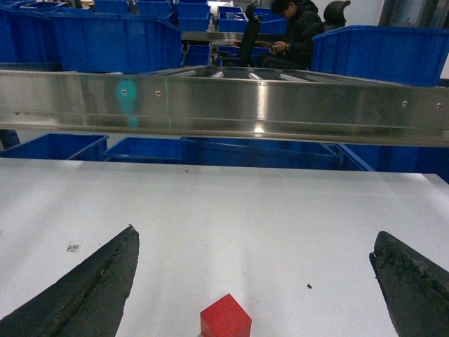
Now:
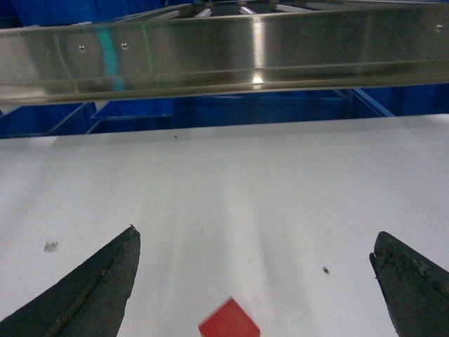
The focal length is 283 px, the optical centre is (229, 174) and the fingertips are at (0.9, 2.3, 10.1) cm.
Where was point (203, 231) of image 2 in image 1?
[206, 246]
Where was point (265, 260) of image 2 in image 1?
[257, 273]
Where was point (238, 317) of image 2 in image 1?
[234, 306]
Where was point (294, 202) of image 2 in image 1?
[285, 231]
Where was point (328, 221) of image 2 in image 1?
[314, 248]
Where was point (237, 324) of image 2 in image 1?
[234, 314]
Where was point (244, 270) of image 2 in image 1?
[239, 280]
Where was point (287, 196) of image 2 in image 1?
[280, 226]
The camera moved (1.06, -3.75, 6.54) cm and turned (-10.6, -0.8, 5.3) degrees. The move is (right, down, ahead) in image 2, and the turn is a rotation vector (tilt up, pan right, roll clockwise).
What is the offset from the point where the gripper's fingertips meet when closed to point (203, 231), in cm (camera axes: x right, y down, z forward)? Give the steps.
Same point in image 1: (206, 246)
Lens distortion: small
Without the rotation = (206, 246) rotated by (10.6, 0.8, -5.3) degrees = (215, 194)
Parallax in y = 194 - 231 = -37 px
Pixels from centre = 194 - 174 = 20 px
Depth = (focal length · move down - pixels from centre · move ahead) / parallax = (283 · (-3.75) - 20 · 6.54) / (-37) = (-1061.25 - 130.8) / (-37) = -1192.05 / (-37) = 32.2 cm
Right of the camera = (x - centre x) · depth / focal length = (203 - 229) · 32.2 / 283 = -3.0 cm
Down from the camera = (y - centre y) · depth / focal length = (231 - 174) · 32.2 / 283 = 6.5 cm
From the fingertips = (right, down, depth) - fingertips = (-3.0, 6.5, 32.2) - (0.9, 2.3, 10.1) = (-3.9, 4.2, 22.1) cm
Between the fingers? no
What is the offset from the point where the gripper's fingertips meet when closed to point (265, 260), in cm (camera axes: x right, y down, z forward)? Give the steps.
Same point in image 1: (257, 273)
Lens distortion: small
Without the rotation = (257, 273) rotated by (10.6, 0.8, -5.3) degrees = (266, 214)
Parallax in y = 214 - 260 = -46 px
Pixels from centre = 214 - 174 = 40 px
Depth = (focal length · move down - pixels from centre · move ahead) / parallax = (283 · (-3.75) - 40 · 6.54) / (-46) = (-1061.25 - 261.6) / (-46) = -1322.85 / (-46) = 28.8 cm
Right of the camera = (x - centre x) · depth / focal length = (265 - 229) · 28.8 / 283 = 3.7 cm
Down from the camera = (y - centre y) · depth / focal length = (260 - 174) · 28.8 / 283 = 8.8 cm
From the fingertips = (right, down, depth) - fingertips = (3.7, 8.8, 28.8) - (0.9, 2.3, 10.1) = (2.8, 6.5, 18.7) cm
Between the fingers? no
